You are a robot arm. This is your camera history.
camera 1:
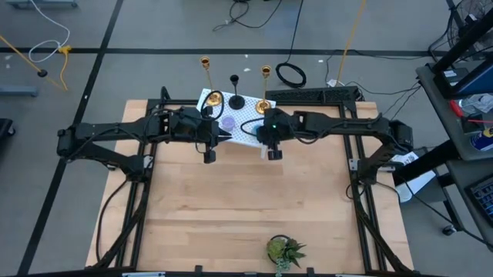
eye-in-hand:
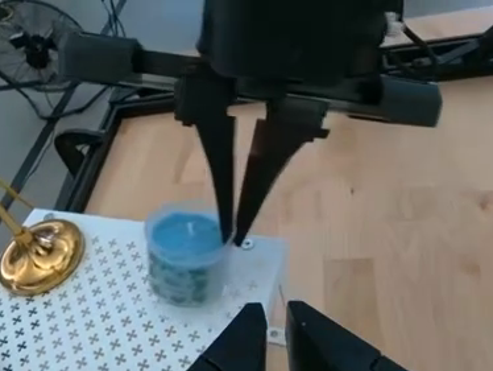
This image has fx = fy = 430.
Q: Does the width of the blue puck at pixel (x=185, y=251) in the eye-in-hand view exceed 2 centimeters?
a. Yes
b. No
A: a
